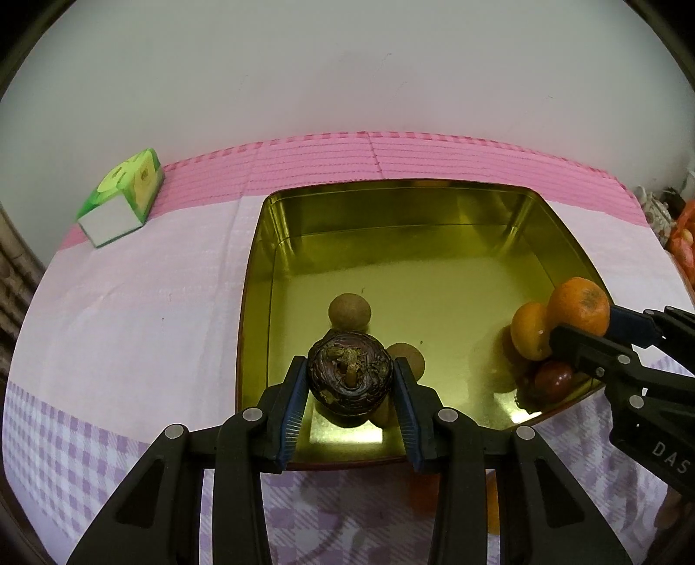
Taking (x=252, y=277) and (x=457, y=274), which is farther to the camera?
(x=457, y=274)

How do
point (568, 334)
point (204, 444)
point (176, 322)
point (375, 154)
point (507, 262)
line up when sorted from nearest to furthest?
point (204, 444), point (568, 334), point (176, 322), point (507, 262), point (375, 154)

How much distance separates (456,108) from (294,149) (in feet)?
0.85

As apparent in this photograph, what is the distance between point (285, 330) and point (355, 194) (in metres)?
0.11

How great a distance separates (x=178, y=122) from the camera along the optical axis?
0.30 metres

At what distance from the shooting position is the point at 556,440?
4.60 inches

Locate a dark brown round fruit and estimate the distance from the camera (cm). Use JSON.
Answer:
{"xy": [350, 380], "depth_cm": 10.5}

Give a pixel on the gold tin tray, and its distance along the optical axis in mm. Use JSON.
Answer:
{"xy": [391, 187], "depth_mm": 191}

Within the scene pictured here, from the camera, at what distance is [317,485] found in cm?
11.7

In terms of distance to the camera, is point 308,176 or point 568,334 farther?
point 308,176

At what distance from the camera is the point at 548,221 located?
0.18 metres

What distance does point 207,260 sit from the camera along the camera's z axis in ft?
0.70

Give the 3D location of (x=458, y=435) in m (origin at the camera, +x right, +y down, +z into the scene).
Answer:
(0.032, 0.041, 0.066)

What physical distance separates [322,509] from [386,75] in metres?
0.47

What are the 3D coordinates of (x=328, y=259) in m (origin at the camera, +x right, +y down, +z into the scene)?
(-0.016, -0.027, 0.207)

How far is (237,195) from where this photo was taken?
0.27 m

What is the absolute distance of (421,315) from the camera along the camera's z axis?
0.18 m

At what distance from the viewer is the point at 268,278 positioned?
0.18 meters

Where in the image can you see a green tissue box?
(122, 204)

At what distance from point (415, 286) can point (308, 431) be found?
122 mm
